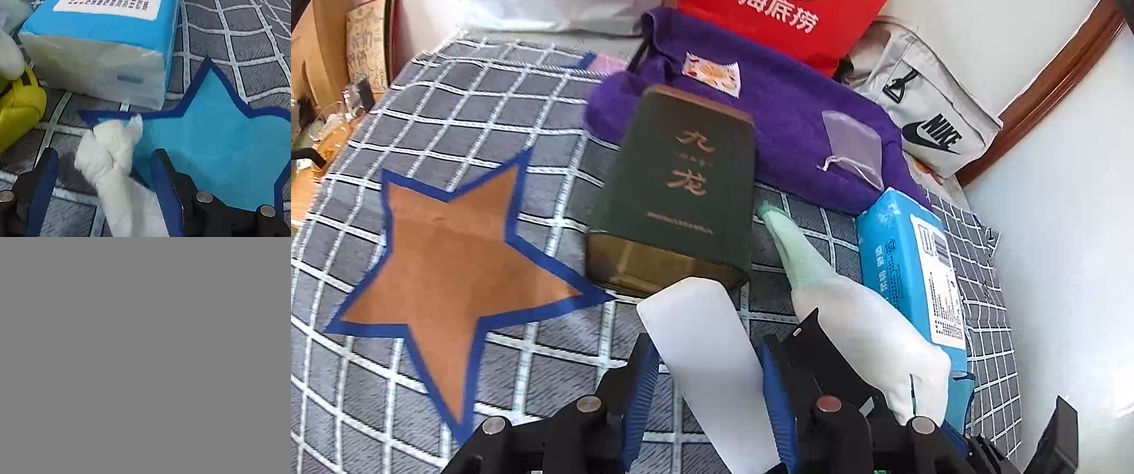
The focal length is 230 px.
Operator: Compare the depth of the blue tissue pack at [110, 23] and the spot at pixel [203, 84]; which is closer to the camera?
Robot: the blue tissue pack at [110, 23]
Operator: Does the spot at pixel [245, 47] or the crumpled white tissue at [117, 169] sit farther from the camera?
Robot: the spot at pixel [245, 47]
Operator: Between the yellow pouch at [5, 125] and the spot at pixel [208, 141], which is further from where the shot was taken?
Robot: the spot at pixel [208, 141]
